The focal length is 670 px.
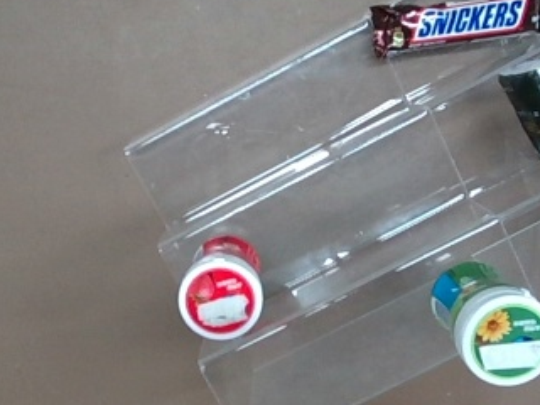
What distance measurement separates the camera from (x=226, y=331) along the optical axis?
16.15 inches

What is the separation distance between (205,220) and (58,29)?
0.645 ft

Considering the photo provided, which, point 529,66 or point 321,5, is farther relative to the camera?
point 321,5

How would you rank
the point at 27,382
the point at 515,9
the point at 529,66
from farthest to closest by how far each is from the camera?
1. the point at 27,382
2. the point at 515,9
3. the point at 529,66

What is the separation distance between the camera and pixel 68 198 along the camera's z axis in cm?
57.1

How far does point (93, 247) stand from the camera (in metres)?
0.578

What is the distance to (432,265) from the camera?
1.598 feet

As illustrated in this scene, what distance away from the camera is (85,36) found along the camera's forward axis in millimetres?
550

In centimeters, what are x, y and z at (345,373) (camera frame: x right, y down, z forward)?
(5.6, 12.9, 49.9)

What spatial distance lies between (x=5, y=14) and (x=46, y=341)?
0.918ft

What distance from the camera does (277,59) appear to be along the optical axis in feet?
1.812

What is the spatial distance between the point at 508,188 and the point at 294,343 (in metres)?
0.223

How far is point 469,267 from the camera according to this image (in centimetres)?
41.5

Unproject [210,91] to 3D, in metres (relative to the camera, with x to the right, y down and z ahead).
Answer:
(-0.050, -0.092, 0.557)

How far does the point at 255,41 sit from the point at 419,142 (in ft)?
0.530

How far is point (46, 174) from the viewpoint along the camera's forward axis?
0.567 meters

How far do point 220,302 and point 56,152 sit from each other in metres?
0.243

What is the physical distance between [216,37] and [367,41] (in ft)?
0.403

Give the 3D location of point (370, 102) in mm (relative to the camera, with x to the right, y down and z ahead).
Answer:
(83, -83, 558)

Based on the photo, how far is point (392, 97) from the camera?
1.826 ft

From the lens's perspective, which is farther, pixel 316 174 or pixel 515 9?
pixel 316 174

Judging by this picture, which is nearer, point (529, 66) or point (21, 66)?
point (529, 66)

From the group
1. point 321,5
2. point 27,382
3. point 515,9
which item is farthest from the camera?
point 27,382
